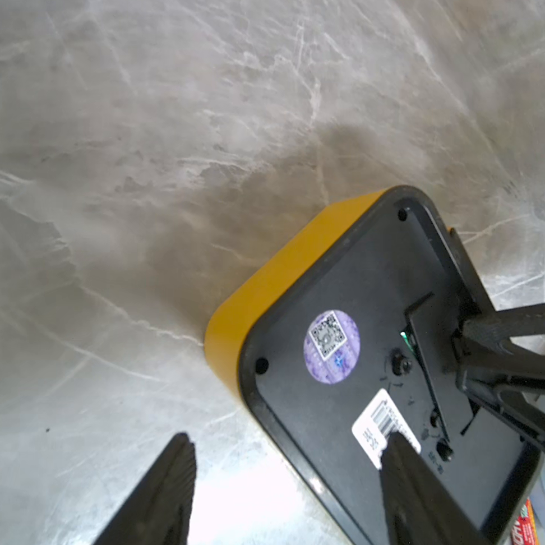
[request] Give me the side offset to the red battery, measured from the fingertips. (in centimeters)
[reply] 13.7 to the right
[request] How far past the fingertips, in the pointing direction, is the red battery, in centimeters?
[reply] 6.1
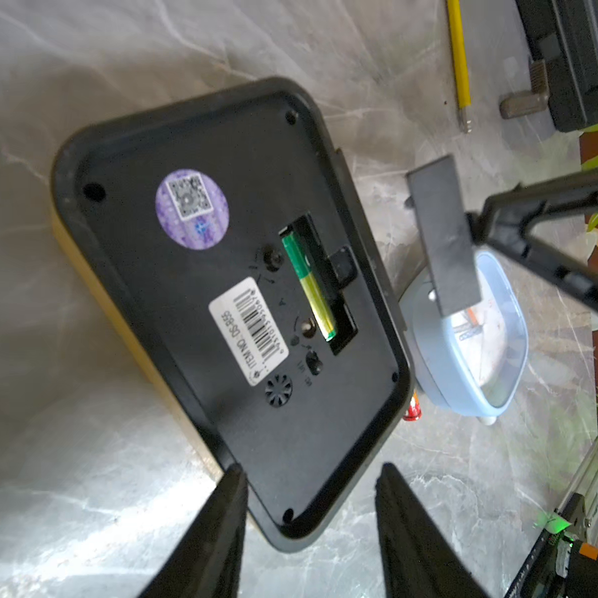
[request] Give me the side offset to the white label at pixel x=244, y=320, measured from the fingertips. (in centimeters)
[reply] 2.3 to the left
[request] How far past the fingertips, in the pointing direction, is the green battery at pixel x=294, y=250, in centimeters?
[reply] 6.3
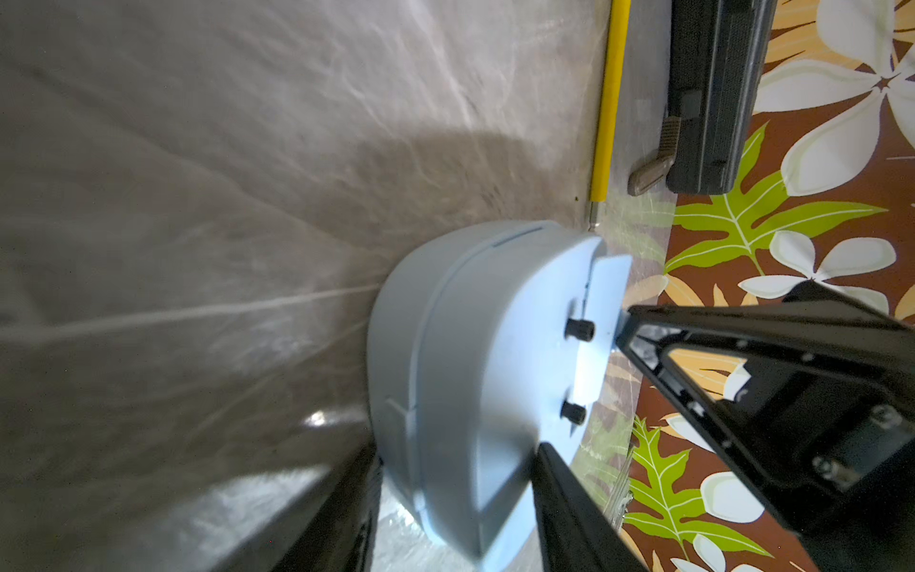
[request] Give me the side offset to the yellow rod, measured from the fingertips. (in centimeters)
[reply] 8.9 to the right
[request] How far past the fingertips, in the pointing direction, is the yellow rod, in centimeters?
[reply] 14.7
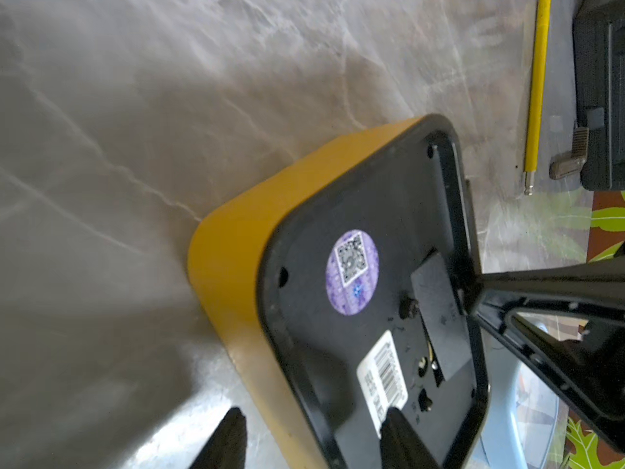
[request] Give me the side offset to the white label at pixel x=380, y=375, measured from the fingertips. (in centimeters)
[reply] 2.3 to the right
[request] How far past the fingertips, in the pointing direction, is the white label at pixel x=380, y=375, in centimeters?
[reply] 1.7
